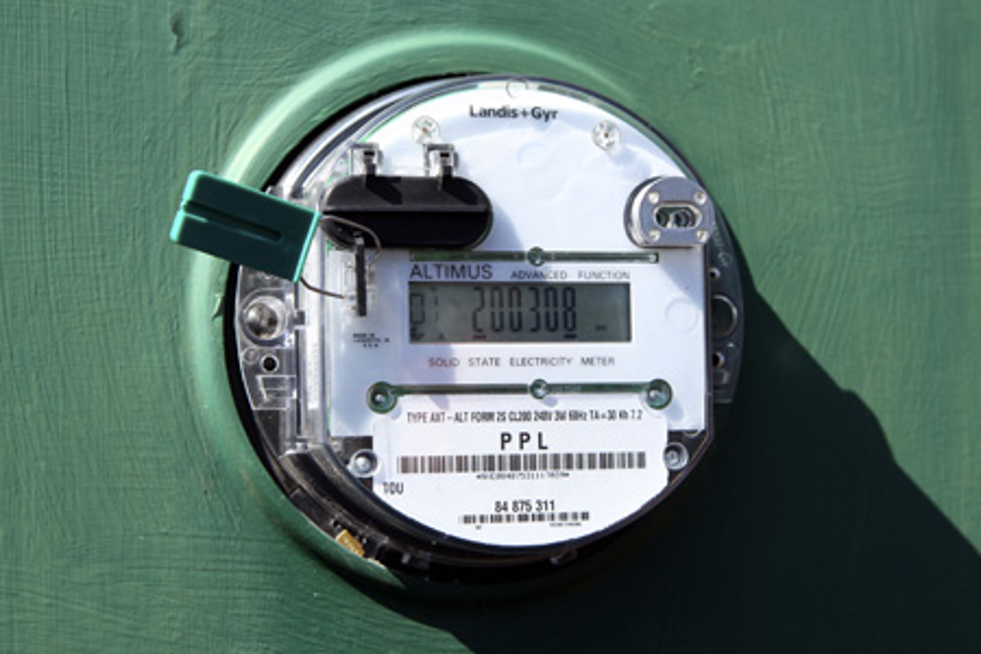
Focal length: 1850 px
- So how far is the circular meter frame at (x=354, y=461) from the glass meter cover at (x=489, y=330)? Report lengths in cm. Format: JSON
- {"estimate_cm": 6.4}
- Please tell me the depth of the black plastic component as seen from the camera. Report lengths in cm. Format: JSON
- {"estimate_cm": 61.8}
- I'd like the distance from the camera to the meter nameplate. Report lengths in cm. Format: JSON
- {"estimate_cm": 61.9}
- How far is the spot at pixel (x=164, y=513) located from the black plastic component at (x=408, y=212)? Report lengths in cm. Format: JSON
- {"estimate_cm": 13.1}
- distance camera the glass meter cover
Report lengths in cm. Format: JSON
- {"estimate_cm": 62.5}
